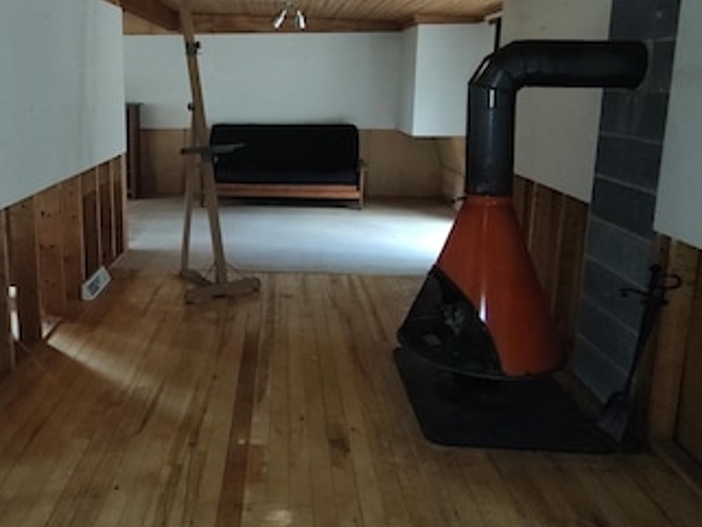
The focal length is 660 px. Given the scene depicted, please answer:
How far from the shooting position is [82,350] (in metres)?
3.39

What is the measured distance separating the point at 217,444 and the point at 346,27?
21.7 feet

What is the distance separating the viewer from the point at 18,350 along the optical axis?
10.6ft

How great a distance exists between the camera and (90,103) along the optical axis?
354 centimetres

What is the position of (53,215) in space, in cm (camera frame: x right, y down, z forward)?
(-177, -28, 365)

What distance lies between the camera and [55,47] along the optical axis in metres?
2.94

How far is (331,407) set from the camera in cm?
304

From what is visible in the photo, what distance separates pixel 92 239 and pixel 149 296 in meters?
0.63

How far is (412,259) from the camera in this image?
563 centimetres

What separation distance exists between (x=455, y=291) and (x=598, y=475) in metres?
0.82

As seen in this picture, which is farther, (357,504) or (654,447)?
(654,447)

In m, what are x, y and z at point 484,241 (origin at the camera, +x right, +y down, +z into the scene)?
(0.52, -0.10, 2.88)

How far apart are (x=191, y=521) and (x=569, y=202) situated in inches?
105

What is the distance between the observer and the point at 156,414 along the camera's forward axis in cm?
283

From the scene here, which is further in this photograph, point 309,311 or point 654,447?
point 309,311

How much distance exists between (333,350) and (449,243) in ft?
3.36

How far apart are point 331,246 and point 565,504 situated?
3.67 m

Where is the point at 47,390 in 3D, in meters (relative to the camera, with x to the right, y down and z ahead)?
(-1.43, 0.60, 2.94)

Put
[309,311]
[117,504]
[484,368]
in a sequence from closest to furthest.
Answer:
[117,504], [484,368], [309,311]

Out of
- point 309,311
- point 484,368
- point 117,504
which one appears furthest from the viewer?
point 309,311

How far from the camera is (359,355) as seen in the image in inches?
143

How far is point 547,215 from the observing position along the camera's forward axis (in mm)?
4210

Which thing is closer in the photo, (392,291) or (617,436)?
(617,436)
